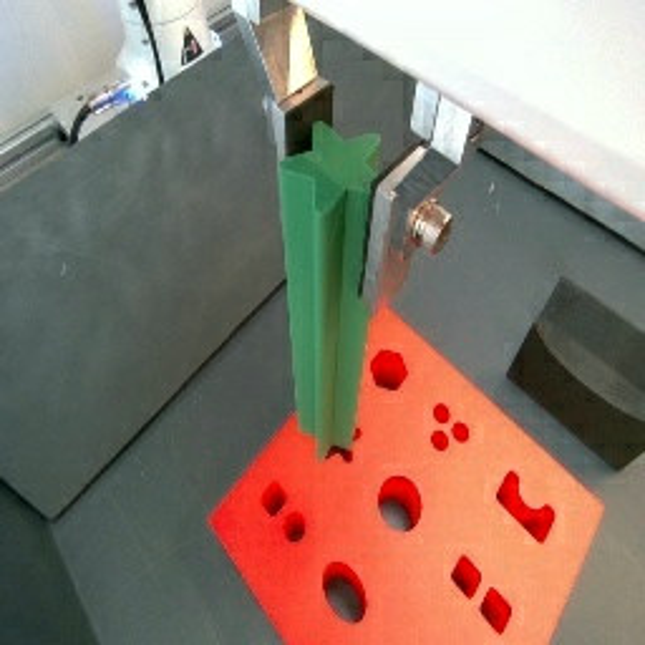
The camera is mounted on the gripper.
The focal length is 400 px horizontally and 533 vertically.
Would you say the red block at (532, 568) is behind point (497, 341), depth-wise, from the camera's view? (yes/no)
No
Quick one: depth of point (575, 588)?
Roughly 13.2 in from the viewpoint.
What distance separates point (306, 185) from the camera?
Looks like 5.2 in.
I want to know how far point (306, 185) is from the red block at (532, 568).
Around 11.7 in, point to point.
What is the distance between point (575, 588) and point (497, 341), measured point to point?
Straight line: 7.6 in.
